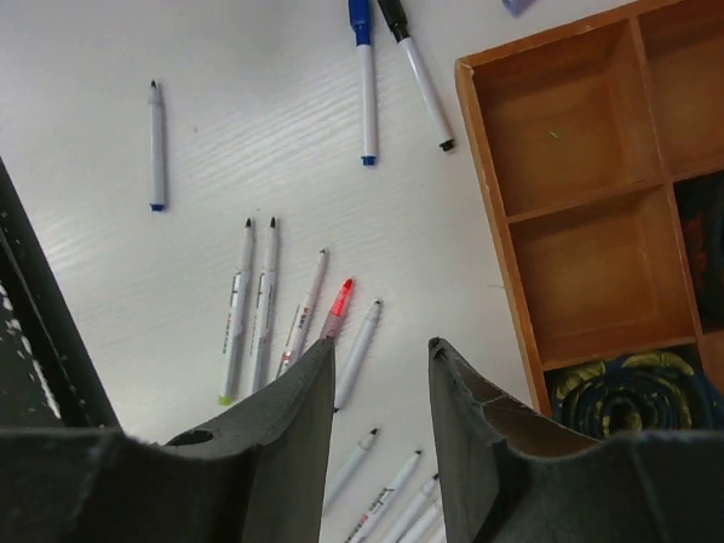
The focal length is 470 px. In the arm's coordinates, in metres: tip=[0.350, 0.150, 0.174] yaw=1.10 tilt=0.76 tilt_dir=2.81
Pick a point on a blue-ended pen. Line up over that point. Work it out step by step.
Blue-ended pen: pixel (365, 59)
Where the gripper would land: (416, 283)
Offset right in the image ≈ -0.033 m
Offset up in the image ≈ 0.139 m
Image right, in the arm's axes = (cos(yaw), sin(yaw)) = (cos(1.10), sin(1.10)) = (0.454, 0.891)
Image up, in the arm's axes = (-sin(yaw), cos(yaw)) = (-0.891, 0.454)
Move = offset right × image right + offset up × image up = -0.033 × (0.454, 0.891) + 0.139 × (-0.891, 0.454) = (-0.139, 0.034) m
Target = tip + move = (0.350, 0.150) + (-0.139, 0.034) = (0.211, 0.184) m
Length of the move = √((-0.139)² + 0.034²) = 0.143 m
Already lined up (within 0.02 m)? 0.143 ≥ 0.02, so no
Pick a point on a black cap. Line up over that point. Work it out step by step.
Black cap: pixel (400, 18)
Where the gripper would land: (416, 283)
Offset right in the image ≈ -0.010 m
Offset up in the image ≈ 0.160 m
Image right, in the arm's axes = (cos(yaw), sin(yaw)) = (cos(1.10), sin(1.10)) = (0.454, 0.891)
Image up, in the arm's axes = (-sin(yaw), cos(yaw)) = (-0.891, 0.454)
Move = offset right × image right + offset up × image up = -0.010 × (0.454, 0.891) + 0.160 × (-0.891, 0.454) = (-0.147, 0.064) m
Target = tip + move = (0.350, 0.150) + (-0.147, 0.064) = (0.203, 0.214) m
Length of the move = √((-0.147)² + 0.064²) = 0.160 m
Already lined up (within 0.02 m)? 0.160 ≥ 0.02, so no
